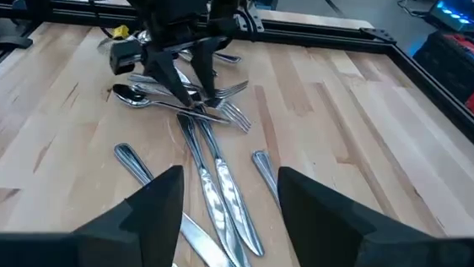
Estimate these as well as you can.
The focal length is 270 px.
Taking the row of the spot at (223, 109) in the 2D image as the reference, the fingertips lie below it.
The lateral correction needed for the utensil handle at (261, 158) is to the right.
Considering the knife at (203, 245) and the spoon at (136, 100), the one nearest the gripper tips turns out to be the knife.
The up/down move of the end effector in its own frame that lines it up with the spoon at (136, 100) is 3.9 cm down.
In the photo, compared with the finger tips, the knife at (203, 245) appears lower.
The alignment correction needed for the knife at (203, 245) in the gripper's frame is 1.4 cm left and 12.9 cm down.
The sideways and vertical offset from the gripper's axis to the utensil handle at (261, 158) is 5.5 cm right and 9.2 cm down.
